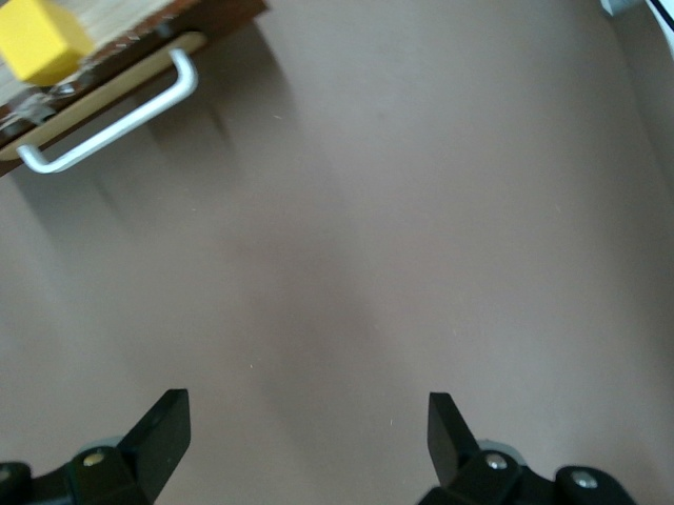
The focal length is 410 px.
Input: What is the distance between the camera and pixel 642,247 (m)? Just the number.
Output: 0.476
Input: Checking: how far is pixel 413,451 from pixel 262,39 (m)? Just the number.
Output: 0.544
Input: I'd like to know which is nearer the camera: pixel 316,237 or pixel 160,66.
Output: pixel 160,66
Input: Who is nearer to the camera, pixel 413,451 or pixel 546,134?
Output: pixel 546,134
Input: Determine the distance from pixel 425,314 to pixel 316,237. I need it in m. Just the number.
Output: 0.165
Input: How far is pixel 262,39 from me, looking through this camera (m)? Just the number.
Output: 0.462
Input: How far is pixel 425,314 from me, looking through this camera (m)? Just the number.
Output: 0.503
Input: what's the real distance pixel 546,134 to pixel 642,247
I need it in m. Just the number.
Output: 0.179
